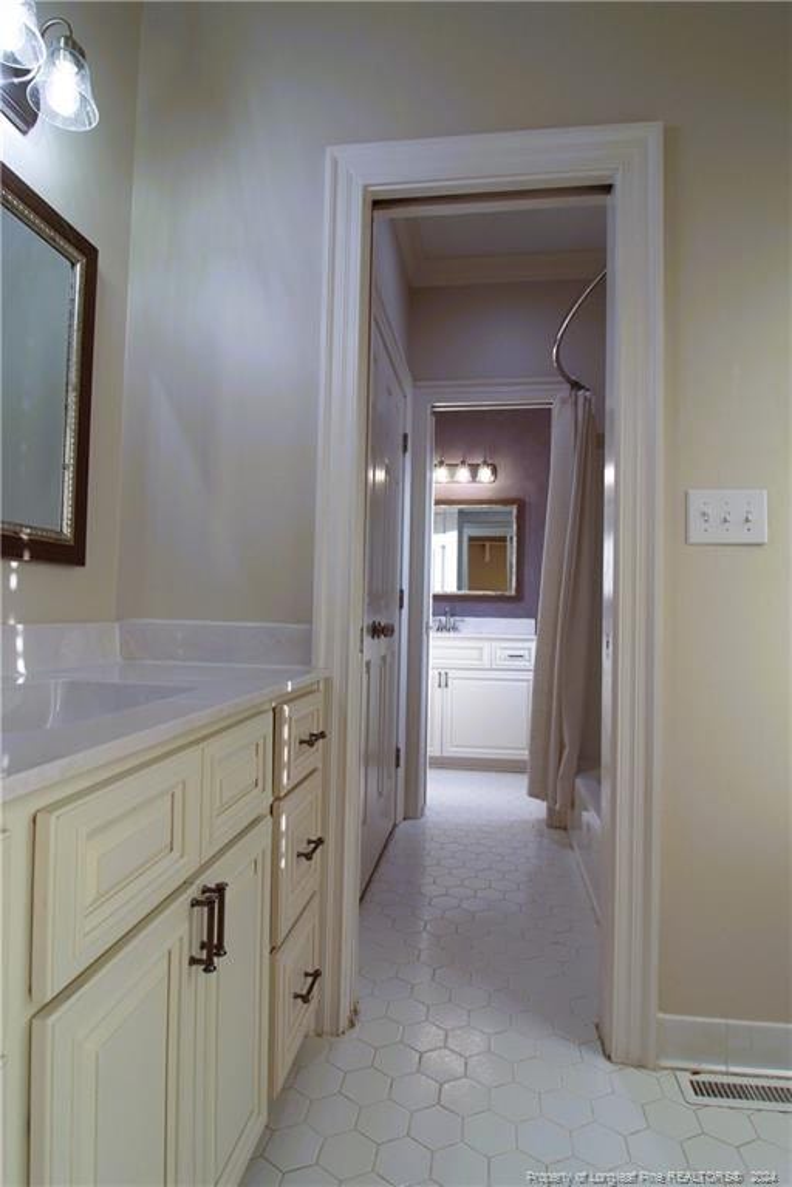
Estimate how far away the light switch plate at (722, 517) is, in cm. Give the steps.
Edges: (685, 517), (768, 517)
Actual span ≈ 18.6 cm
Span in pixels = 768 − 685 = 83 px
Focal length ≈ 630 px
Distance = focal length × actual span / span in pixels = 630 × 18.6 / 83 = 141.2 cm
